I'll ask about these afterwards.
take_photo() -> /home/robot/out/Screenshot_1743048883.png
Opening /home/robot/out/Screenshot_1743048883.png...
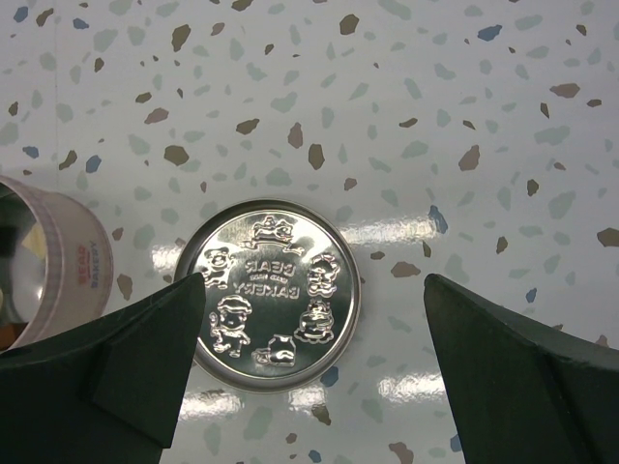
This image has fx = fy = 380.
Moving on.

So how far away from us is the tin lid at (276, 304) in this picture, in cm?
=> 28.1 cm.
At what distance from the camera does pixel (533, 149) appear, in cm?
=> 28.0 cm.
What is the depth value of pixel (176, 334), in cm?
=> 11.9 cm.
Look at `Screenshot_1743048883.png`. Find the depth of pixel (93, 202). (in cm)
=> 30.4 cm.
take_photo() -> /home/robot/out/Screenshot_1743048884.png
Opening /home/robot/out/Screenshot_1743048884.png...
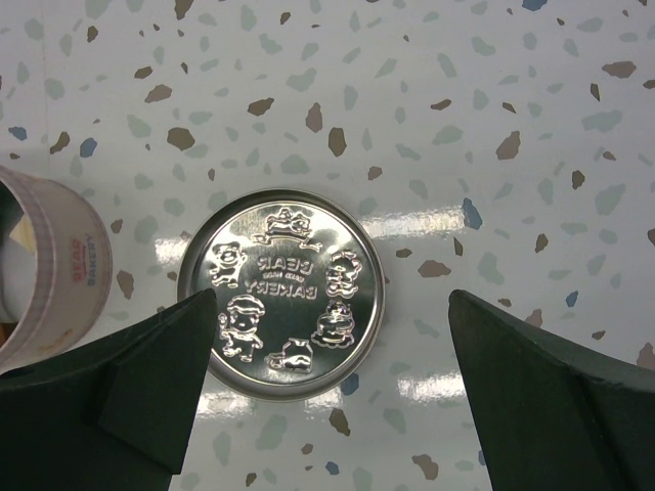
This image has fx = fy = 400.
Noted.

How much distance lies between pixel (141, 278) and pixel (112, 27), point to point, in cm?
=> 18.7 cm.
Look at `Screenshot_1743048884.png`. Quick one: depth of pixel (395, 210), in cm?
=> 27.2 cm.
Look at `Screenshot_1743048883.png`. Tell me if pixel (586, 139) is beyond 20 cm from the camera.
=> Yes.
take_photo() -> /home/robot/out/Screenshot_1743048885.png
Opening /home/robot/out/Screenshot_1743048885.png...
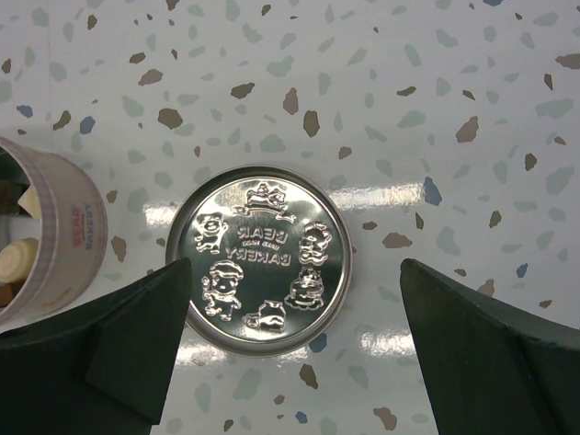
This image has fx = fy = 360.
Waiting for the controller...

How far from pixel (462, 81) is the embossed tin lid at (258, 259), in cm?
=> 20.2 cm.
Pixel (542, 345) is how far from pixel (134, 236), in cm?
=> 28.0 cm.
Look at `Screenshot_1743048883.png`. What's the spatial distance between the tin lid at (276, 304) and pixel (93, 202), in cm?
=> 17.1 cm.
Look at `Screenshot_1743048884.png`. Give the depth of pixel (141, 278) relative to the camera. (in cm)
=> 28.3 cm.
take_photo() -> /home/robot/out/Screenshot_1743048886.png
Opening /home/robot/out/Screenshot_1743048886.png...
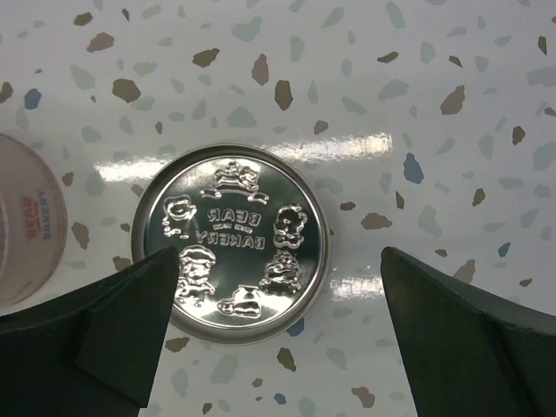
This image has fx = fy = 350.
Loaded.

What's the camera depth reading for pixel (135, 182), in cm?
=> 25.4 cm.
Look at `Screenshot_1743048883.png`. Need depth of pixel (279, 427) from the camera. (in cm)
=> 27.3 cm.
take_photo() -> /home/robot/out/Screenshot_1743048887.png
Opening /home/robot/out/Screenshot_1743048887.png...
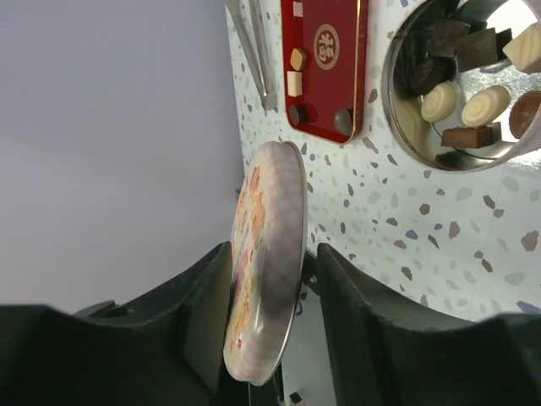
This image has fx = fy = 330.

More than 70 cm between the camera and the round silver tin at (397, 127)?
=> No.
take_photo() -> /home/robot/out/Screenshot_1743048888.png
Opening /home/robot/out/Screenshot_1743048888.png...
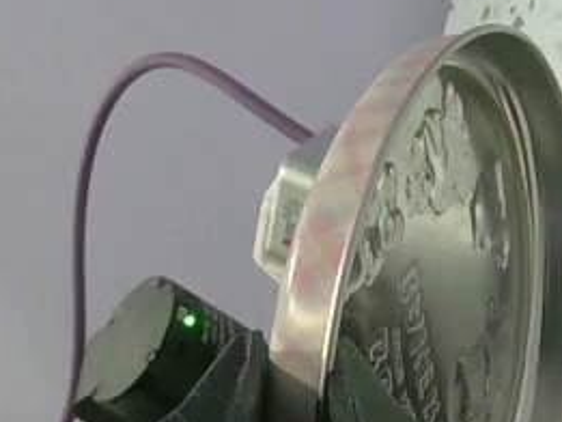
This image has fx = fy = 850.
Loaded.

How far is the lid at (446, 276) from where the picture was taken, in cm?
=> 19.5 cm.
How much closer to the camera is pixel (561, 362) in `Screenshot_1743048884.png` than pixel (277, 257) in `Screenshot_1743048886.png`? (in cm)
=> 16.9 cm.
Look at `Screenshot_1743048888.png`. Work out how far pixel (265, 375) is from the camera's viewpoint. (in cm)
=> 12.6 cm.
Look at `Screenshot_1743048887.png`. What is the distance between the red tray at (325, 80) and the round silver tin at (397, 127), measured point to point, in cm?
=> 18.7 cm.
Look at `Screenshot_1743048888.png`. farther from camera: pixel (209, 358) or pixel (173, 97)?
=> Pixel (173, 97).
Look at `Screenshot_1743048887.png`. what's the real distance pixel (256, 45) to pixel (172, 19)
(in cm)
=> 22.9 cm.
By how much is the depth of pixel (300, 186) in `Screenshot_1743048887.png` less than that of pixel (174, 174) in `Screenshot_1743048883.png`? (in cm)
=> 15.5 cm.
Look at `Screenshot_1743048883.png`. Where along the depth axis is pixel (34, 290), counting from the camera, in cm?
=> 30.0 cm.
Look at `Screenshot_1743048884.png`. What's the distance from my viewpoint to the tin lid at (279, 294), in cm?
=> 27.2 cm.
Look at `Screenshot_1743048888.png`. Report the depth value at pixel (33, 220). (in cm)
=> 87.3 cm.
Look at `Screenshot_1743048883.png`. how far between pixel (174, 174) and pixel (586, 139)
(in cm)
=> 31.4 cm.
